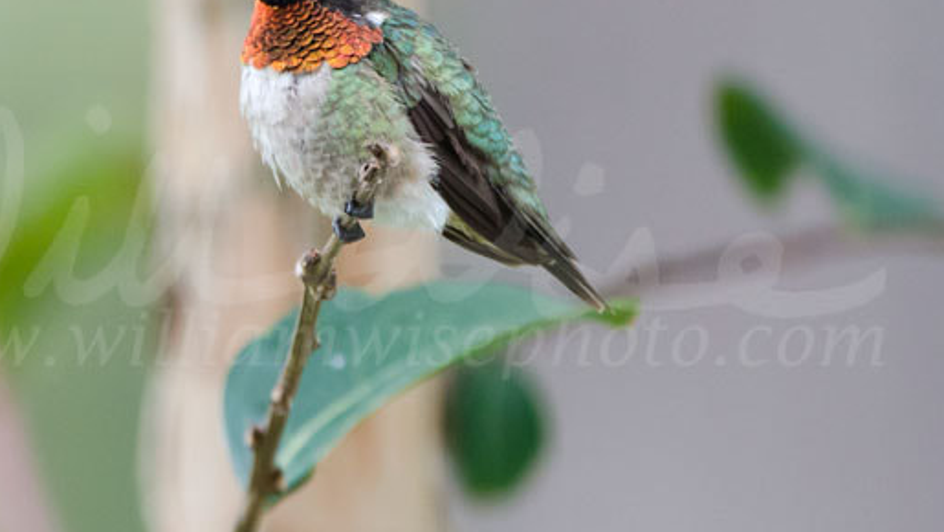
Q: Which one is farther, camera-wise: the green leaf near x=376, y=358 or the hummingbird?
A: The green leaf
